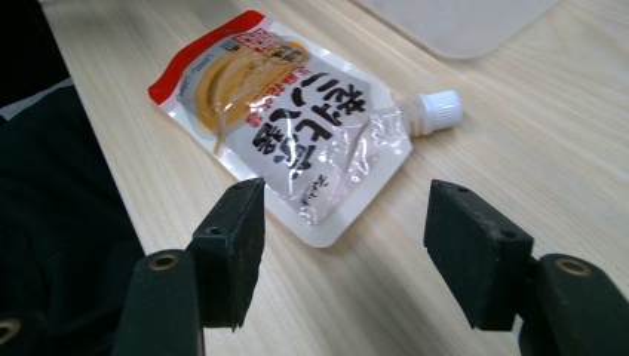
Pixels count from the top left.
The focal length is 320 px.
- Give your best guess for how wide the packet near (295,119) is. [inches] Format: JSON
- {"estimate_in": 3.5}
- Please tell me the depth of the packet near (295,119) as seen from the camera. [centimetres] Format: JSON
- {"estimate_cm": 15.8}
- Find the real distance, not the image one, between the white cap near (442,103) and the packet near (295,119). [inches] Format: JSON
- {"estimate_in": 2.8}
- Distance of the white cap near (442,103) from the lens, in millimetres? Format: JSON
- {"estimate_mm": 156}
